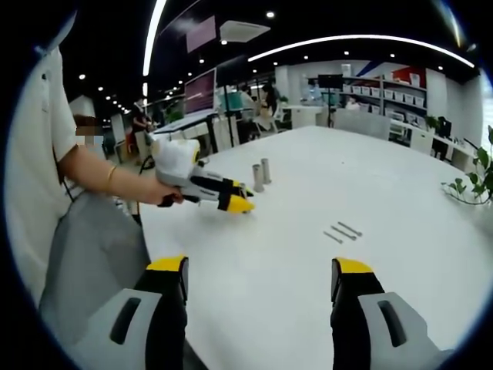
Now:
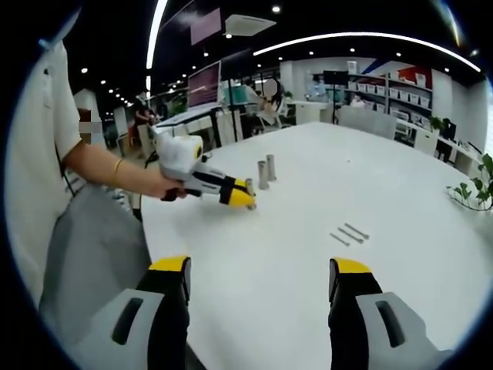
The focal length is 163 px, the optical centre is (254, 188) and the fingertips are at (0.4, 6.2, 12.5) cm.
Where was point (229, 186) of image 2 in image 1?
[227, 193]
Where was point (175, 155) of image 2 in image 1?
[173, 160]
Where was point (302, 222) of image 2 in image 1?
[296, 222]
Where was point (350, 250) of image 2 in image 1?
[343, 247]
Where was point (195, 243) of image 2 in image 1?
[194, 249]
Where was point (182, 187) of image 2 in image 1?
[180, 193]
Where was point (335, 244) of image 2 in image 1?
[328, 242]
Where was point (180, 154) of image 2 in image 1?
[178, 159]
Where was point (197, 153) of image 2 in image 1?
[195, 157]
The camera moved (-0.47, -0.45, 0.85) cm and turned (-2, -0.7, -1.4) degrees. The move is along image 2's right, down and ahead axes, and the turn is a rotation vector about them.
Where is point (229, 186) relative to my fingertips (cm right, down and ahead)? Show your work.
Same point in image 1: (227, 193)
Lens distortion: small
Corrected for the turn = (227, 193) rotated by (2, 0.7, 1.4) degrees = (229, 187)
Shift in y = 187 - 186 = 1 px, too small to triangulate
Estimated depth ~ 28.9 cm
Right of the camera ~ -4.6 cm
Down from the camera ~ -0.2 cm
Offset = (right, down, depth) - fingertips = (-4.6, -0.2, 28.9) - (0.4, 6.2, 12.5) = (-5.0, -6.4, 16.4) cm
Would closing now pinch that exact spot? no
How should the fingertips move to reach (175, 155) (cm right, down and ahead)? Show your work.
Same point in image 1: (173, 160)
Lens distortion: small
Corrected for the turn = (173, 160) rotated by (2, 0.7, 1.4) degrees = (176, 152)
Shift in y = 152 - 155 = -3 px, too small to triangulate
Estimated depth ~ 23.6 cm
Right of the camera ~ -12.7 cm
Down from the camera ~ -5.2 cm
Offset = (right, down, depth) - fingertips = (-12.7, -5.2, 23.6) - (0.4, 6.2, 12.5) = (-13.1, -11.4, 11.1) cm
Would closing now pinch that exact spot? no
